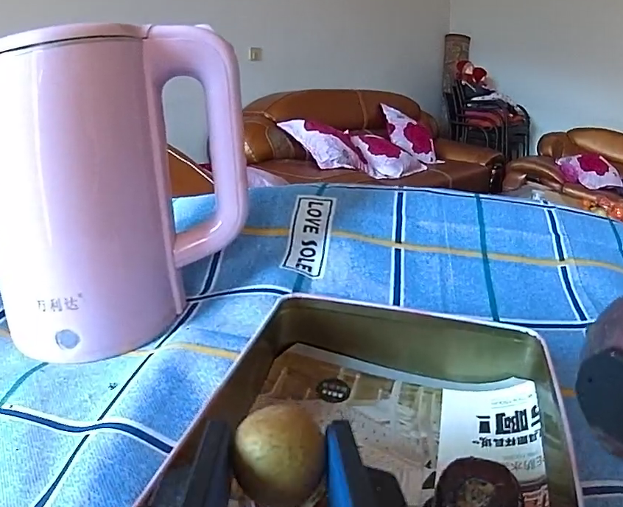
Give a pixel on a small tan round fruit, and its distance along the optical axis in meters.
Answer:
[280, 456], 0.101 meters

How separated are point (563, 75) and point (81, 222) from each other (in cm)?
443.9

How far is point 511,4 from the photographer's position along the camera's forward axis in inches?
142.78

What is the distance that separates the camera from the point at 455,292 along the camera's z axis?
1.136 ft

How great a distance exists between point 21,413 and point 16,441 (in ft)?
0.081

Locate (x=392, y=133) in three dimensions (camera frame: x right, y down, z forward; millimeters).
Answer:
(559, -832, 2986)

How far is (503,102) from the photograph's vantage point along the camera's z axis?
3609 millimetres

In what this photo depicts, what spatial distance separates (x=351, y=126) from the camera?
2.853m

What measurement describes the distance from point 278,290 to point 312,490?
0.782 ft

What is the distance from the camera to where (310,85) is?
299.0 cm

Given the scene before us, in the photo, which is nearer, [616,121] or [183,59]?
[183,59]

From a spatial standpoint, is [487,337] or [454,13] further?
[454,13]

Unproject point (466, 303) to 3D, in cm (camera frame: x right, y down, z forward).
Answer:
(12.2, 3.6, 33.7)

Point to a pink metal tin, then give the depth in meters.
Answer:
(409, 326), 0.245 meters

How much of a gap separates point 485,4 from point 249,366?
4.784 m

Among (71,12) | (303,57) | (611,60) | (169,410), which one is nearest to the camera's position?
(169,410)

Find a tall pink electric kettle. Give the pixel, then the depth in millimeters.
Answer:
(99, 193), 251 millimeters

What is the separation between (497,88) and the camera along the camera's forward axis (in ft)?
13.072

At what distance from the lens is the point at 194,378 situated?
246 mm

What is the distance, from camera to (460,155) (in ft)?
10.763
